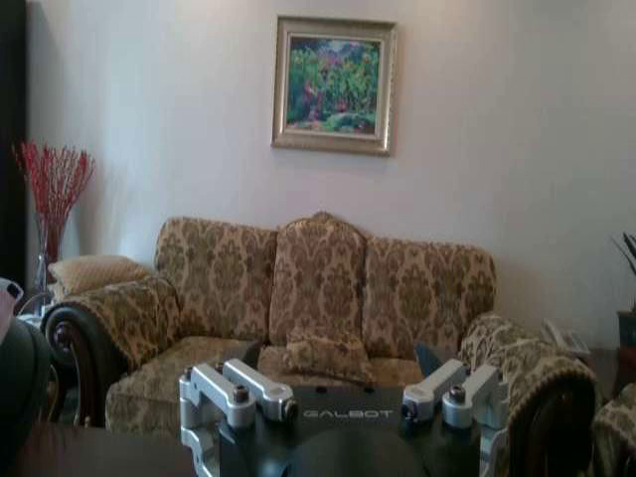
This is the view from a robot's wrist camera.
- Which has the larger distance to the camera, the spot at pixel (385, 305) or the spot at pixel (63, 176)?
- the spot at pixel (63, 176)
- How far back from the lens is the spot at pixel (360, 107) (metres)? No need to be exact.
- 2.2 metres
- What's the distance to the spot at pixel (413, 327) from the camera position (metres)? No need to be exact.
- 1.8 metres
- Let me check the distance from the spot at pixel (63, 176) to the spot at pixel (385, 305). Answer in metres. No need to be exact.
- 2.2 metres
- Does the spot at pixel (538, 132) lie beyond 5 metres of the camera? True or false?
- false
- I want to know how far the spot at pixel (458, 158) is from the camera. Answer in metres. No need to be exact.
- 2.1 metres
- Depth estimate for the spot at pixel (555, 205), please. Answer in metres. No need to be exact.
- 2.1 metres
